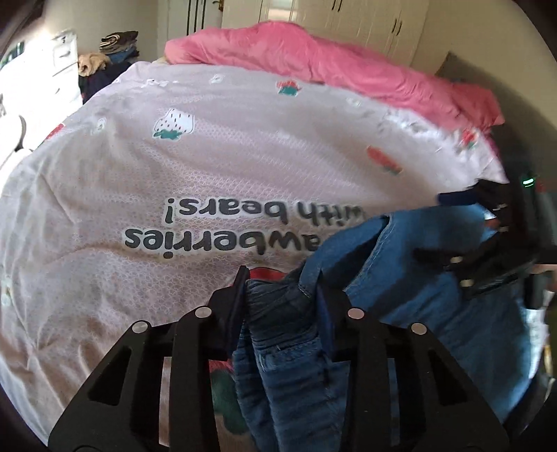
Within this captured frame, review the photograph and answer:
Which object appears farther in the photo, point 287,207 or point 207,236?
point 287,207

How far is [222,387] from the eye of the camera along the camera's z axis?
0.313 ft

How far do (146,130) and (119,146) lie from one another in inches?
1.74

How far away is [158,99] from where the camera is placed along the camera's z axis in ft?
0.943

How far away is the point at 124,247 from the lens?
0.445 ft

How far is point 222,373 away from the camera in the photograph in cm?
10.2

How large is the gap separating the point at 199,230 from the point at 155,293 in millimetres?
60

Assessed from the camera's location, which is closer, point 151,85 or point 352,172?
point 352,172

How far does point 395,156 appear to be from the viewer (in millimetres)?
311

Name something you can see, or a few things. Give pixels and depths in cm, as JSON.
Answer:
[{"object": "bedsheet", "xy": [104, 208], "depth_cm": 14.8}, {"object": "blue jeans", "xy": [434, 313], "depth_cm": 13.5}]

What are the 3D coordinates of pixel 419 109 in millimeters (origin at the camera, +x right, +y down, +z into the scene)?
(515, -408, 574)

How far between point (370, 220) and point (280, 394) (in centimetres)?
13.6

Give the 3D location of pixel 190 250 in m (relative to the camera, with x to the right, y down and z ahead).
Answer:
(-0.065, 0.021, 0.149)

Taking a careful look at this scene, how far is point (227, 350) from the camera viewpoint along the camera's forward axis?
0.211ft

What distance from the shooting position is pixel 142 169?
184 mm

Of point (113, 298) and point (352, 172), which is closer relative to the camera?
point (113, 298)

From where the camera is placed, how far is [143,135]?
0.716 ft

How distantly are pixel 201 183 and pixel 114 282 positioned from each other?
116 millimetres
